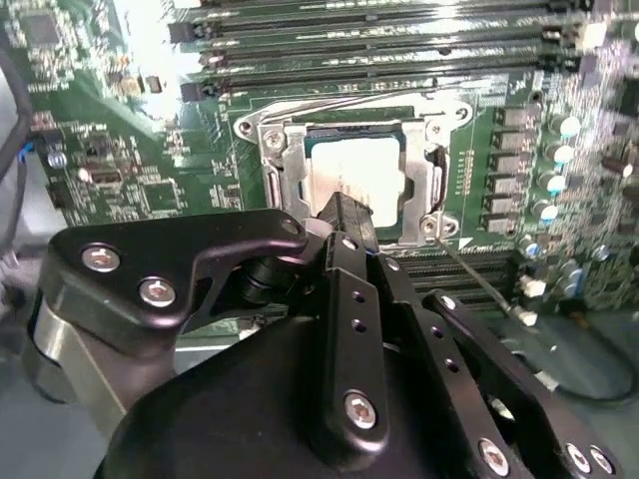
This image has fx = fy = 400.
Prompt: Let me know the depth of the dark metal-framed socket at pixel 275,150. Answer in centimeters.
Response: 17.4 centimeters.

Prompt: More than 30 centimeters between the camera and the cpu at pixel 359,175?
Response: No.

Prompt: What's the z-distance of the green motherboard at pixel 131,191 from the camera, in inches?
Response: Somewhere near 7.4 inches.

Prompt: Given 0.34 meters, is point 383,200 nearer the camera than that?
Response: Yes.

